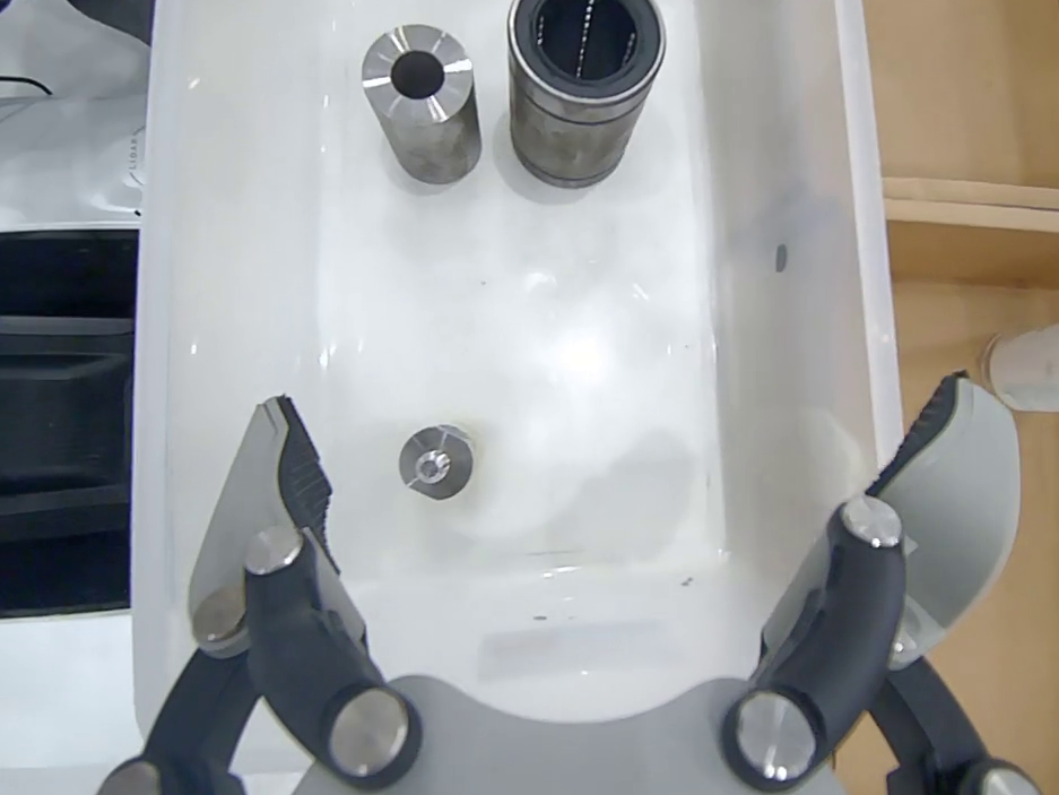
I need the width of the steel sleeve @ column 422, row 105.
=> about 37 mm
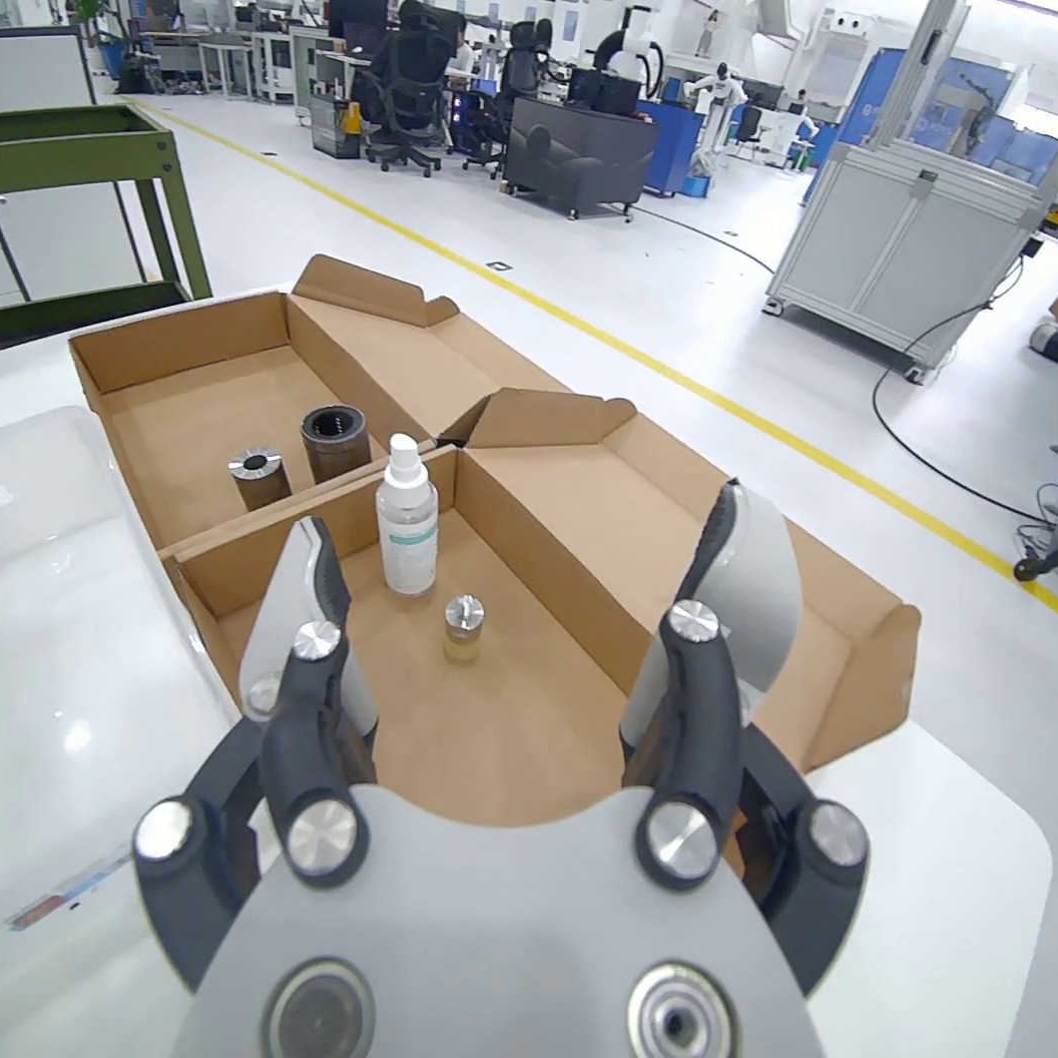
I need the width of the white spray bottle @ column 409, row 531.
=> about 39 mm
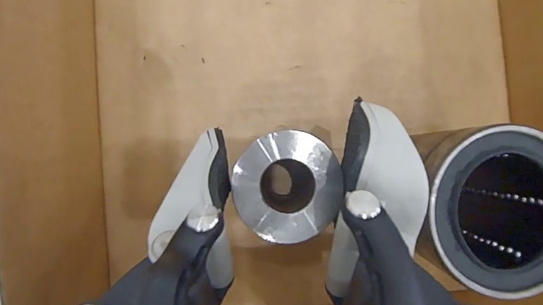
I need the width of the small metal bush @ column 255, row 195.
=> about 36 mm
